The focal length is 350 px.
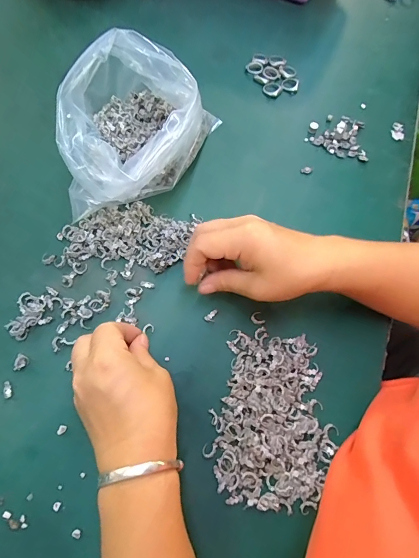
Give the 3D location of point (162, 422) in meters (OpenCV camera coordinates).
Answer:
(-0.031, 0.094, 0.227)

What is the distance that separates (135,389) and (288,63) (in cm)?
45.6

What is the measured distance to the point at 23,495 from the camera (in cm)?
26.7

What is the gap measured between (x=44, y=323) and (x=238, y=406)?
0.621ft

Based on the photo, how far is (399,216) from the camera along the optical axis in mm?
386

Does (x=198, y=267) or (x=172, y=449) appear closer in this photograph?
(x=172, y=449)

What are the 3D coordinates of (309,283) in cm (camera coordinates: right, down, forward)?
(8.0, 0.4, 27.8)

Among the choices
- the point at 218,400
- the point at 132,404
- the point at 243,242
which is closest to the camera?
the point at 132,404

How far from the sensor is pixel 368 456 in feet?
0.791

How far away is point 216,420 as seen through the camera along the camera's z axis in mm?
292

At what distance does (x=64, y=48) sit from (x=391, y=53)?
452 mm

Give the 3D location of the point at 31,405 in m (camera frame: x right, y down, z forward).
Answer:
(-0.149, 0.106, 0.291)

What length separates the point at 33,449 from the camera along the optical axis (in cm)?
27.9

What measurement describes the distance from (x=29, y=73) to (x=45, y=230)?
246 millimetres

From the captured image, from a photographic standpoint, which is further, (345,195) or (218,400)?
(345,195)

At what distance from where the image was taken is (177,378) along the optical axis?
0.306 metres

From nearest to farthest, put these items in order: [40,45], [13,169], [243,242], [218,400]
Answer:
1. [243,242]
2. [218,400]
3. [13,169]
4. [40,45]

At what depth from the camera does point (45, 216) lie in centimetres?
36.1

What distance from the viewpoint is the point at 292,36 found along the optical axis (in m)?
0.483

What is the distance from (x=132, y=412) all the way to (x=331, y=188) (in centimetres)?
32.0

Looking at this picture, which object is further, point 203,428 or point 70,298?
point 70,298

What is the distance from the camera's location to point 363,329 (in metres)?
0.331

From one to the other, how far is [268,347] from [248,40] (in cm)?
42.5
